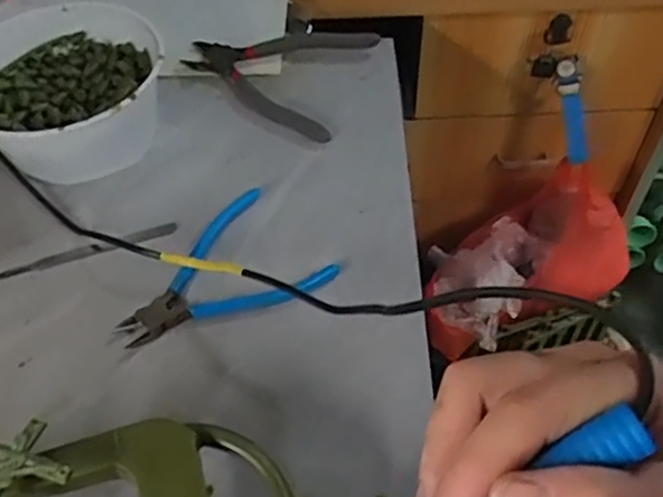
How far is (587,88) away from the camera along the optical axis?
2.717 feet

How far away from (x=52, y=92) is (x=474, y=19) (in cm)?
44.5

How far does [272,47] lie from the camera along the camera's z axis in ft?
2.142

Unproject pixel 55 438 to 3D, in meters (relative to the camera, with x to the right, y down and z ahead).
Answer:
(-0.169, 0.116, 0.411)

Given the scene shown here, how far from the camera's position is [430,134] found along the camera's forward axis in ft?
2.844

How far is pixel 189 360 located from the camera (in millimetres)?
438

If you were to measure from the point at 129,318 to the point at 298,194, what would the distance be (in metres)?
0.161

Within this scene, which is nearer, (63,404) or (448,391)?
(448,391)

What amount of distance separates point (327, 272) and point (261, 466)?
0.538 feet

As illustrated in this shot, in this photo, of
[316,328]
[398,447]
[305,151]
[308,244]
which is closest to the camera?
[398,447]

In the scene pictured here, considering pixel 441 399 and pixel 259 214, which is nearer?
pixel 441 399

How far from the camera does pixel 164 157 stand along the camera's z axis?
56.3cm

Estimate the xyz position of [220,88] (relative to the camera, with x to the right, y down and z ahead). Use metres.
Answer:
(-0.102, -0.146, 0.616)

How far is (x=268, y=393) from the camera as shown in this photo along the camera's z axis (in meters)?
0.422

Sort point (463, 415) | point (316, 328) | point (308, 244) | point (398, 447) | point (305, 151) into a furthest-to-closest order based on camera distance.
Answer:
point (305, 151), point (308, 244), point (316, 328), point (398, 447), point (463, 415)

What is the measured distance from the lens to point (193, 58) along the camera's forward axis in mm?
640

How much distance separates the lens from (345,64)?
64.1 centimetres

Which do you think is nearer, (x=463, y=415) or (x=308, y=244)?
(x=463, y=415)

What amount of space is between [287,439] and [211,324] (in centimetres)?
9.5

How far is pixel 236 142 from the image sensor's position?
0.571m

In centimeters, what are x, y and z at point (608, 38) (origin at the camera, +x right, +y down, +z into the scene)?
(31.4, -23.8, 76.1)

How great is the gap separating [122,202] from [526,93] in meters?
0.523

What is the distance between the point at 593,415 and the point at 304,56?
0.506 m
